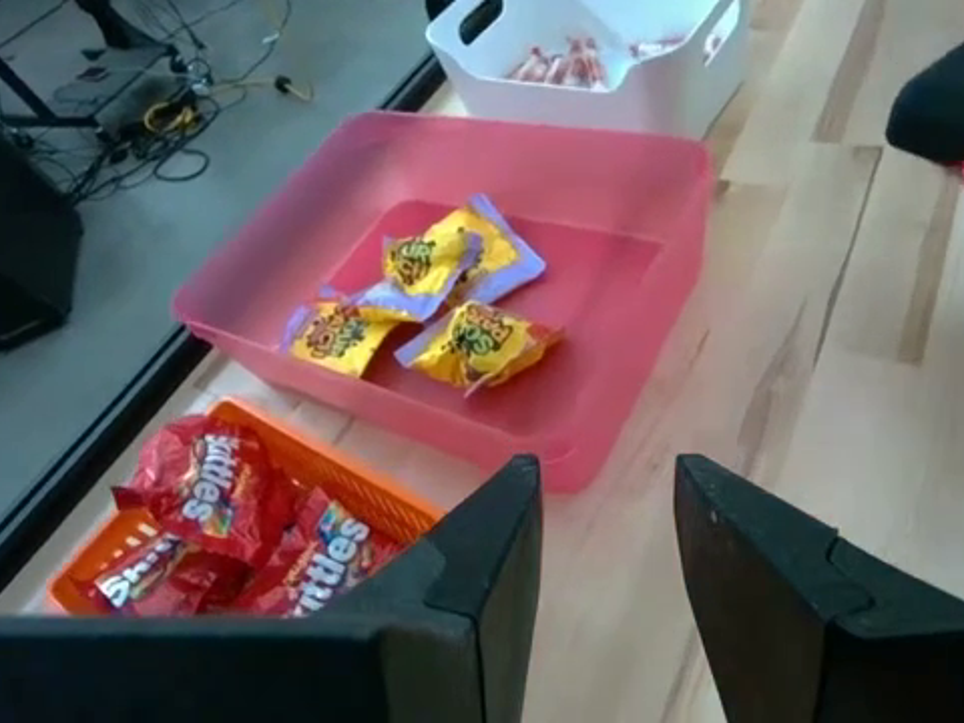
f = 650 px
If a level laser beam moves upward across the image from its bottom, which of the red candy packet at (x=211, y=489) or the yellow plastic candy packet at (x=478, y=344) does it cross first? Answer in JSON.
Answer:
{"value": "the red candy packet"}
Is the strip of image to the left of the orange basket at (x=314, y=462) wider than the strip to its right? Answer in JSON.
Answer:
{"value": "no"}
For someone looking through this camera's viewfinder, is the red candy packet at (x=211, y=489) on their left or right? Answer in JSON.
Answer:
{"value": "left"}
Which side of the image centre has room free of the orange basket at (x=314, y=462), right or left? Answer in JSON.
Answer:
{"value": "right"}
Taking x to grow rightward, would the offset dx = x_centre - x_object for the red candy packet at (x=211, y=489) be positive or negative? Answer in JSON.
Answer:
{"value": "positive"}
